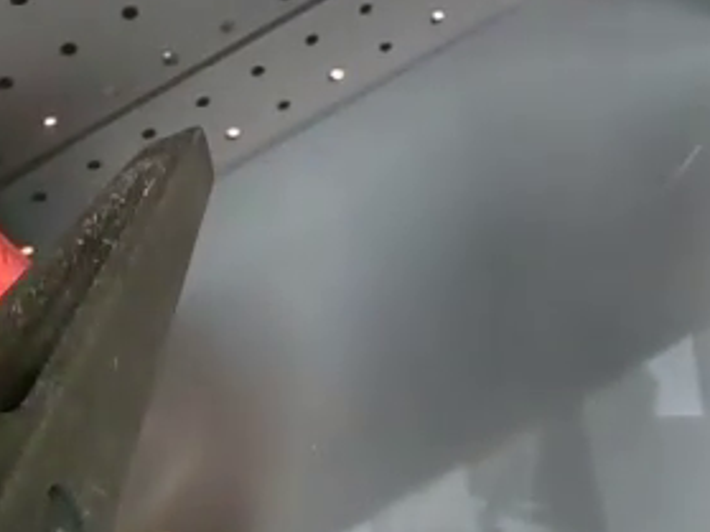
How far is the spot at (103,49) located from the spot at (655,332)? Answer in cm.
~19.6 cm
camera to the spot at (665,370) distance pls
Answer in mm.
~250 mm
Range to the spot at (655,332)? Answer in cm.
~25.7 cm
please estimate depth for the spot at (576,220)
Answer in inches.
~11.3 in
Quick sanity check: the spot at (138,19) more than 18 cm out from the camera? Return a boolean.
true
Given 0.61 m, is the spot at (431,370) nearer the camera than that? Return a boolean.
true
